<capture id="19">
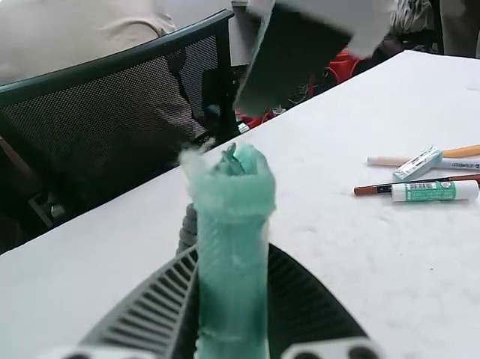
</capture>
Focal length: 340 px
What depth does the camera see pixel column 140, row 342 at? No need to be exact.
83 mm
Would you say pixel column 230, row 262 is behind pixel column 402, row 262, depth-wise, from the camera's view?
no
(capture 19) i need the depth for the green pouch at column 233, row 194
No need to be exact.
99 mm
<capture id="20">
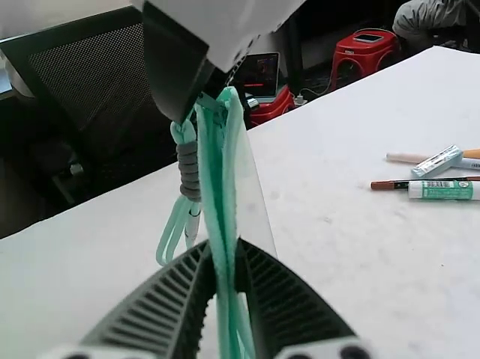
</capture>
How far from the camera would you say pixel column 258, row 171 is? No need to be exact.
466 mm
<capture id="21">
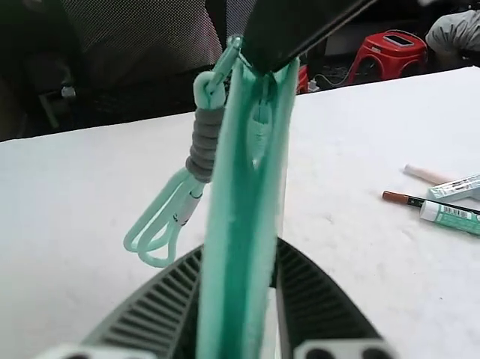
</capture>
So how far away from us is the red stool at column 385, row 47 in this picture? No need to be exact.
1714 mm
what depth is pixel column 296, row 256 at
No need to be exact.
118 mm
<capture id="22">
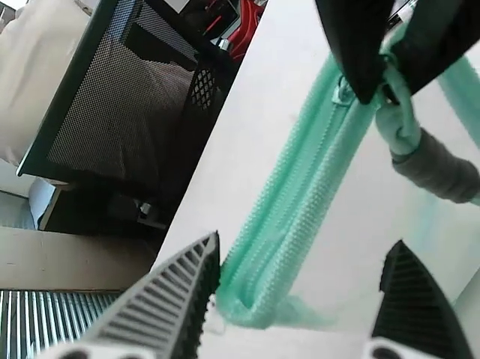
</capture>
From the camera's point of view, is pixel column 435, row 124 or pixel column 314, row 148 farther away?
pixel column 435, row 124
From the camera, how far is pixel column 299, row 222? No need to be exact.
121 mm
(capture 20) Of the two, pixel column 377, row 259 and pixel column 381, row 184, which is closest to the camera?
pixel column 377, row 259
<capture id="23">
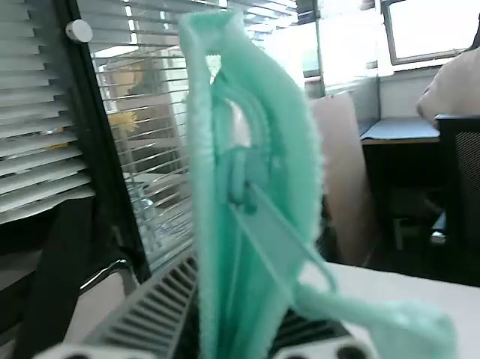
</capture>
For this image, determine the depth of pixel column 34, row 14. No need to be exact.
515 mm
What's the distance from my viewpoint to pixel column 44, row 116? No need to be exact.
545 mm
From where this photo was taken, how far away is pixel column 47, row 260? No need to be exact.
381 mm
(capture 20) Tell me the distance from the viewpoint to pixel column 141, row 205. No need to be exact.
458 mm
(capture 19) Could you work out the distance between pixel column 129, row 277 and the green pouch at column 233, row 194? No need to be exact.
334 mm
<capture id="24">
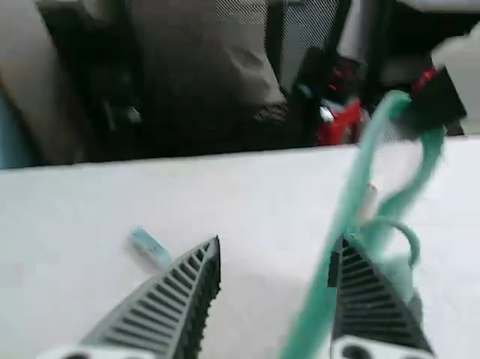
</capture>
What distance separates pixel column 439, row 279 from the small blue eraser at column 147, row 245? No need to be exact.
328 mm
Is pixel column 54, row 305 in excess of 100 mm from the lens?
yes
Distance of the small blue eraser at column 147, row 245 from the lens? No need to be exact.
393 mm
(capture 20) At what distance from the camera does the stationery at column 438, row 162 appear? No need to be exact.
386 mm
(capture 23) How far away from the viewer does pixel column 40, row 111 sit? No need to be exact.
541 mm
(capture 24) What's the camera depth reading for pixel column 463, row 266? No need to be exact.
388 mm
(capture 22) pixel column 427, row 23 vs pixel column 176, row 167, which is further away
pixel column 176, row 167
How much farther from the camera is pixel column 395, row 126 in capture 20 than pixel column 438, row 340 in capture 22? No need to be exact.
411 mm
